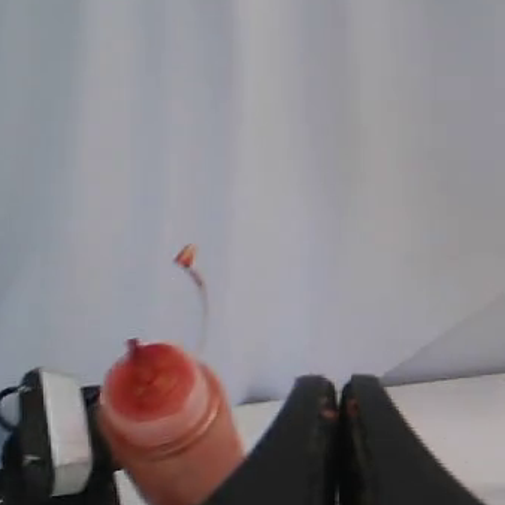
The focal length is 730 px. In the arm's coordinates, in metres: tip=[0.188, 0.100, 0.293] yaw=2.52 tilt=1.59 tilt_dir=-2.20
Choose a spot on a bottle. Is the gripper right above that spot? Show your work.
Bottle: at (166, 425)
Spot straight below the gripper: below the image
Error right in the image ≈ -0.135 m
Error up in the image ≈ 0.248 m
Image right, in the arm's axes = (cos(yaw), sin(yaw)) = (cos(2.52), sin(2.52)) = (-0.813, 0.582)
Image up, in the arm's axes = (-sin(yaw), cos(yaw)) = (-0.582, -0.813)
Move = error right × image right + error up × image up = -0.135 × (-0.813, 0.582) + 0.248 × (-0.582, -0.813) = (-0.035, -0.280) m
Target = tip + move = (0.188, 0.100) + (-0.035, -0.280) = (0.153, -0.180) m
Length of the move = √((-0.035)² + (-0.280)²) = 0.282 m
Lined up (within 0.02 m)? 0.282 ≥ 0.02, so no
